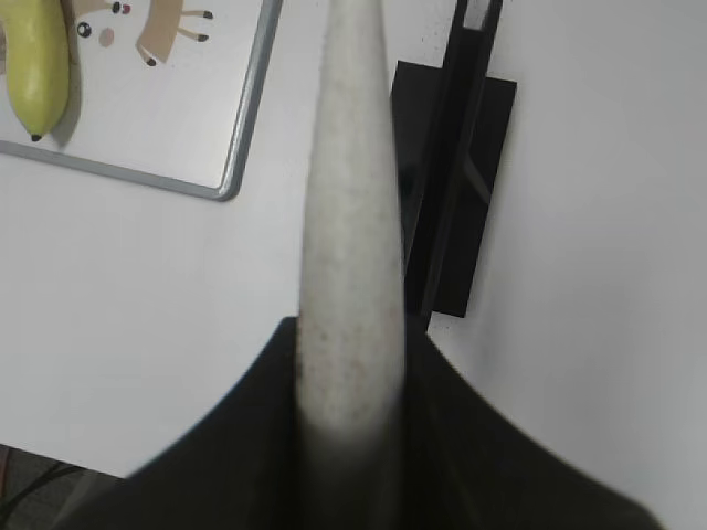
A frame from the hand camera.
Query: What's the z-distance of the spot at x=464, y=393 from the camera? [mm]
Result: 85 mm
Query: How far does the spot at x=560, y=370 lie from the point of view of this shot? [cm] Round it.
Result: 34 cm
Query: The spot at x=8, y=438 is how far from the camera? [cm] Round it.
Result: 38 cm
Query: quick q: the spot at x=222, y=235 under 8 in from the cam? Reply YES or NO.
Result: NO
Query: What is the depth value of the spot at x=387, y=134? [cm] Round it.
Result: 10 cm
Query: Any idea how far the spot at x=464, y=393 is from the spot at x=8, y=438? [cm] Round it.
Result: 41 cm
